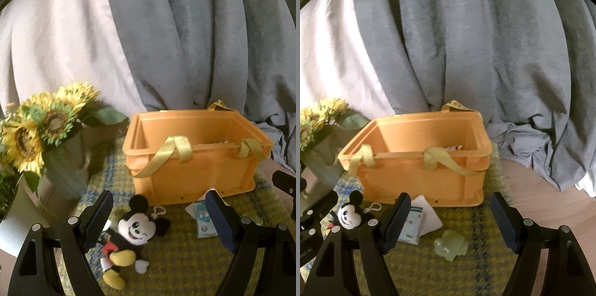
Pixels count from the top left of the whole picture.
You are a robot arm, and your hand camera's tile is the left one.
Is the sunflower vase @ (68, 168) out past 10 cm from the camera?
1: No
2: Yes
2: Yes
In terms of distance from the camera, does the orange plastic crate @ (195, 163) exceed the point at (64, 188)?
1: No
2: Yes
1: No
What distance is the yellow-and-blue checked mat @ (184, 263) from the camera at?
1: 35.9 cm
2: 74.8 cm
3: 17.2 cm
4: 8.3 cm
3: 17.2 cm
What's the depth of the mouse plush toy @ (130, 233) in this frame?
1: 11.7 cm
2: 19.4 cm
2: 19.4 cm
Report the point-to-point distance between the orange plastic crate @ (195, 163) and the point at (114, 151).
1: 54.3 cm
2: 27.5 cm
2: 27.5 cm
Please tell me the depth of the point at (114, 151) as seen from the camera.
1: 72.0 cm
2: 120.2 cm
3: 43.1 cm
4: 25.8 cm
3: 43.1 cm
Which sits in front relative to the camera, the point at (106, 138) or the point at (193, 116)?
1: the point at (106, 138)
2: the point at (193, 116)
2: the point at (193, 116)
Is the point at (226, 180) more remote from the camera than the point at (133, 266)?
1: No
2: Yes
2: Yes
